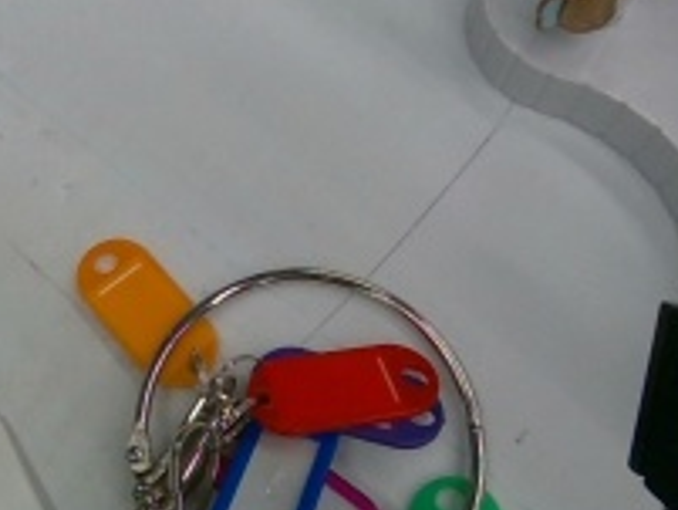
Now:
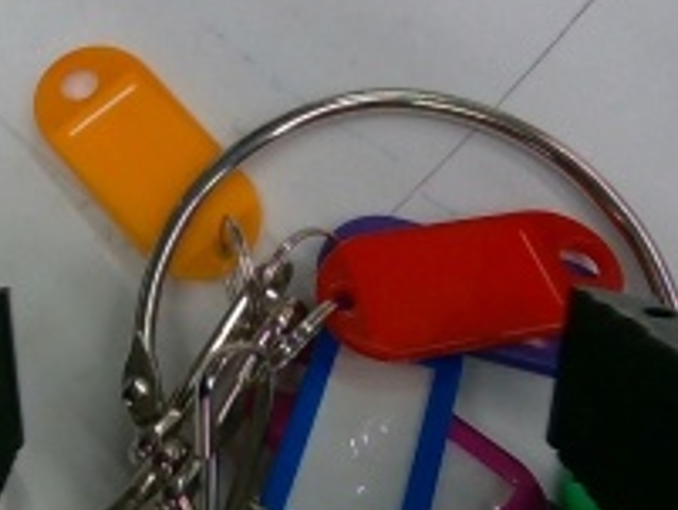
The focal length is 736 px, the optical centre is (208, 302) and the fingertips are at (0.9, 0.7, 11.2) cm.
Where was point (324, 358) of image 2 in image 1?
[252, 435]
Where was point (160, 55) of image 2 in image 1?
[157, 245]
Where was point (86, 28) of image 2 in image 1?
[110, 227]
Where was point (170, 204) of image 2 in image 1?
[159, 339]
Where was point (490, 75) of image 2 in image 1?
[364, 259]
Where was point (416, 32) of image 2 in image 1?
[319, 231]
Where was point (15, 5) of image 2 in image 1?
[66, 211]
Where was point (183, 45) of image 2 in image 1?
[172, 238]
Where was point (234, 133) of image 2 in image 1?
[202, 294]
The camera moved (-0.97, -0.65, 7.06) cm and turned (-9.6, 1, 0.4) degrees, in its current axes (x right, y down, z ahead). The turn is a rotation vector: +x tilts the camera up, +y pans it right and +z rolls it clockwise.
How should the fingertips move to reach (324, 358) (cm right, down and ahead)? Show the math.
In image 1: (252, 435)
Lens distortion: small
With the camera's turn undone = (252, 435) rotated by (9.6, -1, -0.4) degrees = (239, 310)
Disparity in x = 239 − 324 = -85 px
Pixels from centre = 239 − 208 = 31 px
Depth = (focal length × move right − pixels from centre × move ahead) / disparity = (736 × (-0.97) − 31 × 7.06) / (-85) = (-713.92 − 218.86) / (-85) = -932.78 / (-85) = 11.0 cm
Right of the camera = (x − centre x) × depth / focal length = (324 − 208) × 11.0 / 736 = 1.7 cm
Down from the camera = (y − centre y) × depth / focal length = (358 − 302) × 11.0 / 736 = 0.8 cm
From the fingertips = (right, down, depth) − fingertips = (1.7, 0.8, 11.0) − (0.9, 0.7, 11.2) = (0.8, 0.1, -0.2) cm
If I closed now, would that point be between the fingertips? yes
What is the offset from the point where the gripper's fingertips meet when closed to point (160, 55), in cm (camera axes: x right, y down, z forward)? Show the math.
In image 1: (157, 245)
Lens distortion: small
With the camera's turn undone = (157, 245) rotated by (9.6, -1, -0.4) degrees = (142, 118)
Disparity in y = 118 − 55 = 63 px
Pixels from centre = 118 − 302 = -184 px
Depth = (focal length × move down − pixels from centre × move ahead) / disparity = (736 × (-0.65) − (-184) × 7.06) / 63 = (-478.4 − (-1299.04)) / 63 = 820.64 / 63 = 13.0 cm
Right of the camera = (x − centre x) × depth / focal length = (160 − 208) × 13.0 / 736 = -0.8 cm
Down from the camera = (y − centre y) × depth / focal length = (55 − 302) × 13.0 / 736 = -4.4 cm
From the fingertips = (right, down, depth) − fingertips = (-0.8, -4.4, 13.0) − (0.9, 0.7, 11.2) = (-1.7, -5.1, 1.8) cm
If I closed now, would that point be between the fingertips? no
